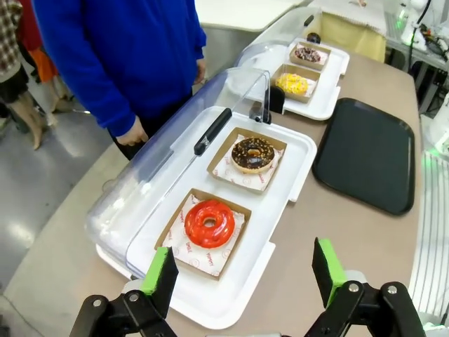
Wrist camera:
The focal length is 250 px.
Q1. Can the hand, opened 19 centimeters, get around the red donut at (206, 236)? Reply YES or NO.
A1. YES

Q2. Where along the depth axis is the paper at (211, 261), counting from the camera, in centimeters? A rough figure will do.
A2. 44

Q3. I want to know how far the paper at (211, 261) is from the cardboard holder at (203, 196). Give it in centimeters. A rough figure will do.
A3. 13

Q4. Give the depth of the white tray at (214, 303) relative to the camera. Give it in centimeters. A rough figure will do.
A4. 39

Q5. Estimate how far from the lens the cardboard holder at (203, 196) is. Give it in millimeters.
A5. 493

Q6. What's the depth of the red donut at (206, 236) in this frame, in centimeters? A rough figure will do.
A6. 43

